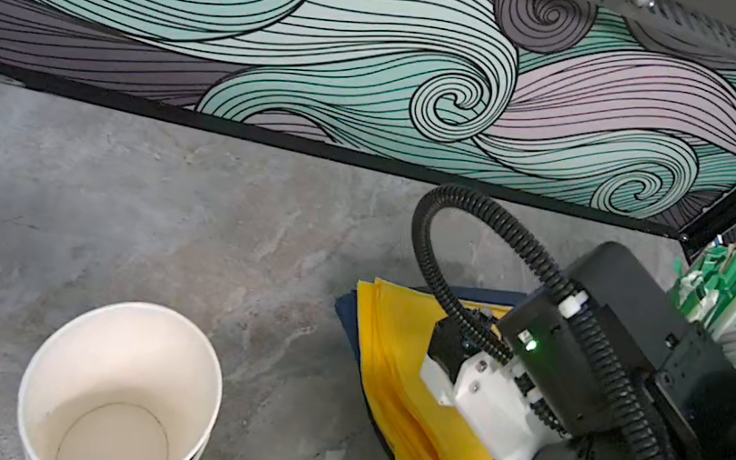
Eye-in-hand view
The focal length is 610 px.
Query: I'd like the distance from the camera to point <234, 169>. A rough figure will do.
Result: 0.64 m
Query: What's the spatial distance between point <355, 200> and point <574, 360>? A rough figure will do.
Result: 0.44 m
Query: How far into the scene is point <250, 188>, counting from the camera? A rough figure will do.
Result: 0.64 m
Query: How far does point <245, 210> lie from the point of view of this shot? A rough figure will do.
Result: 0.62 m
